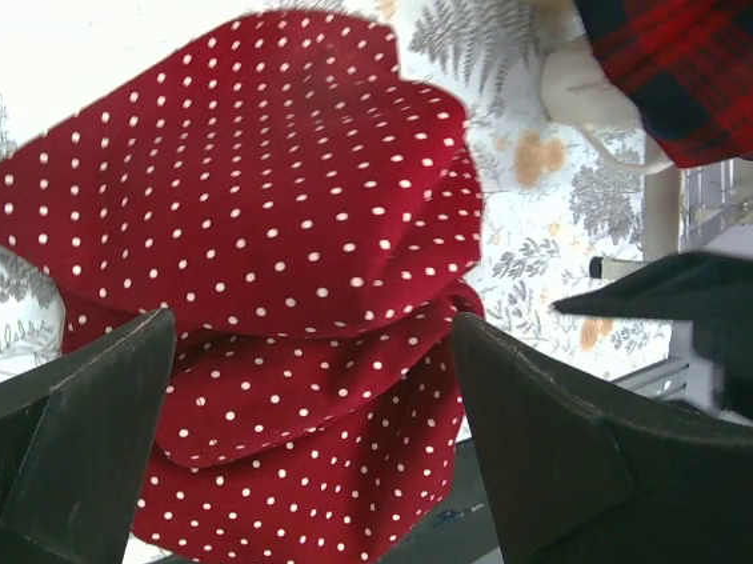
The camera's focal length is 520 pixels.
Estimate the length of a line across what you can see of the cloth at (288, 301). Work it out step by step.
Real size: about 24.4 cm
Edge pixels: (155, 66), (413, 523)
Apparent size = sqrt((413 - 155)^2 + (523 - 66)^2) = 525 px
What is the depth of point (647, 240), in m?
0.507
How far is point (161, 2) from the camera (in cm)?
24.7
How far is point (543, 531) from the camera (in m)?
0.090
